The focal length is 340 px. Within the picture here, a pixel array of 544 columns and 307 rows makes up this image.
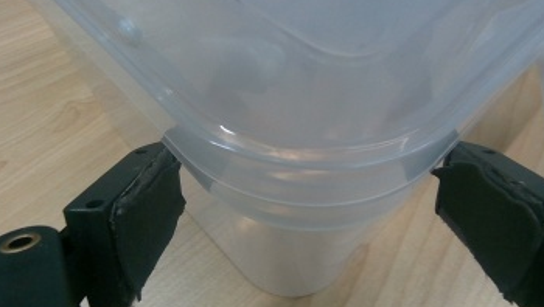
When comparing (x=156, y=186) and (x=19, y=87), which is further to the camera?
(x=19, y=87)

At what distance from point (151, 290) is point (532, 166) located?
215 millimetres

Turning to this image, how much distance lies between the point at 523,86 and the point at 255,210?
0.761 ft

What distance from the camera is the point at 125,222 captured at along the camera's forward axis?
7.3 centimetres

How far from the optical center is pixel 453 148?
94 mm

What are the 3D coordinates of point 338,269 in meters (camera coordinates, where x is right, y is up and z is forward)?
(0.030, -0.053, 0.150)

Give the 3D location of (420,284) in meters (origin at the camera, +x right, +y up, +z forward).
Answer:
(0.068, -0.060, 0.149)

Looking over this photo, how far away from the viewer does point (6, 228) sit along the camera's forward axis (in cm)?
16.8

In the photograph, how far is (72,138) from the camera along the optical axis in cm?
20.2

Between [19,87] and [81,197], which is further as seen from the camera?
[19,87]

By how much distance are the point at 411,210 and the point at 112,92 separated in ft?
0.60

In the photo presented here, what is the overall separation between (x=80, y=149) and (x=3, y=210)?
0.05 m

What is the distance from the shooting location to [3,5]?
11.15 inches

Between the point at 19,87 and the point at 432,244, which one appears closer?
the point at 432,244

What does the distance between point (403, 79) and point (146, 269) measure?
0.16 m

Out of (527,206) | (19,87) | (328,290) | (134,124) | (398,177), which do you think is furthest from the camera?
(19,87)

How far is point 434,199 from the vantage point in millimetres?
175

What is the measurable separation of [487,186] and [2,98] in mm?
268

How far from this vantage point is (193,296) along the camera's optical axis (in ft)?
0.48

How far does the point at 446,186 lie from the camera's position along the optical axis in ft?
0.31

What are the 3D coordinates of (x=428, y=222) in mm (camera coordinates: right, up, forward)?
(80, -35, 167)

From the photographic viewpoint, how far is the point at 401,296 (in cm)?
14.6

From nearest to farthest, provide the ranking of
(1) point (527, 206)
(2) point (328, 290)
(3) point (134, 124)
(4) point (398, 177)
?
(1) point (527, 206)
(4) point (398, 177)
(2) point (328, 290)
(3) point (134, 124)
